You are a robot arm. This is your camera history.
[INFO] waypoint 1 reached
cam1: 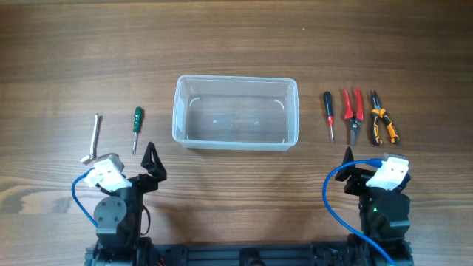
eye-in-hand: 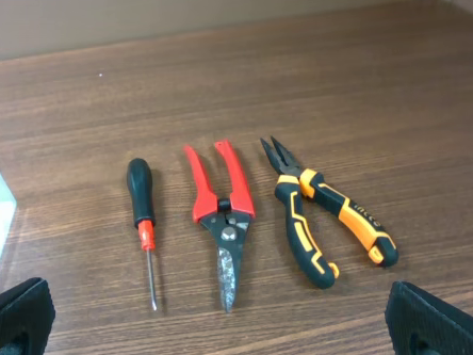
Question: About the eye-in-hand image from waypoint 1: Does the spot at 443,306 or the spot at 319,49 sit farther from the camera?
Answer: The spot at 319,49

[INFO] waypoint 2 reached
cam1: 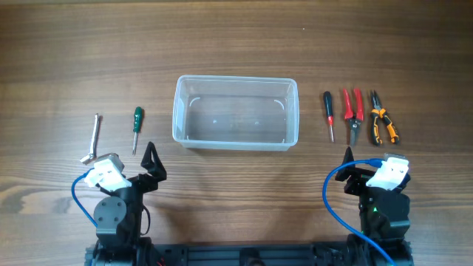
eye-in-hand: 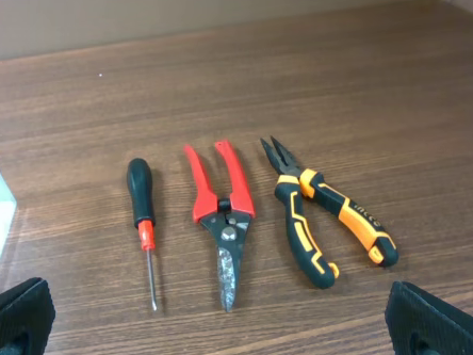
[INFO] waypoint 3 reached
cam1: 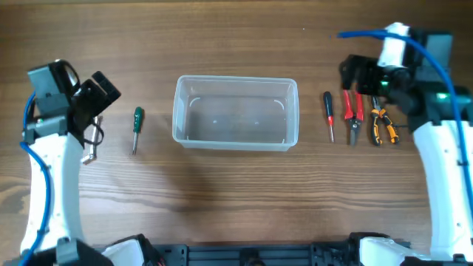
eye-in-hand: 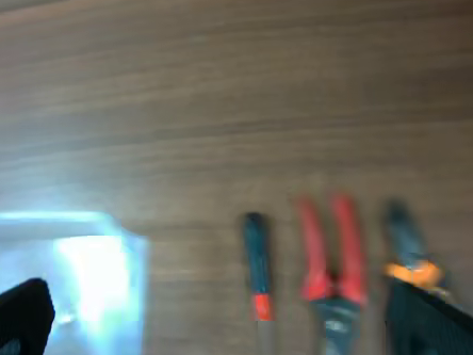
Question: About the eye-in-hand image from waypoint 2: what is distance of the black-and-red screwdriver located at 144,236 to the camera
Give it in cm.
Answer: Roughly 27 cm

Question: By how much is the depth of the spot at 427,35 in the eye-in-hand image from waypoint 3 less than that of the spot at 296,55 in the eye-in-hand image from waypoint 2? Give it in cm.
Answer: 12 cm

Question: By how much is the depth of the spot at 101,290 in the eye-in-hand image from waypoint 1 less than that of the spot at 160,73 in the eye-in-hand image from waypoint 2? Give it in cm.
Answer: 23 cm

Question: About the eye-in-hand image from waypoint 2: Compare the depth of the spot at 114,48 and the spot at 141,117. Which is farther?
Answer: The spot at 114,48

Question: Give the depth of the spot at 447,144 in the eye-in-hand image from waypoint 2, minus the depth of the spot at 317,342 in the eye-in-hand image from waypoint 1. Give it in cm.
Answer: 13 cm

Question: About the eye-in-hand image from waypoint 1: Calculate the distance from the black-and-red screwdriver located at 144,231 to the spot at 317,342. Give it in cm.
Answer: Roughly 15 cm

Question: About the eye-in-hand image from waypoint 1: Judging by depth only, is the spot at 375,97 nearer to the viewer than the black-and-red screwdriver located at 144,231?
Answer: No

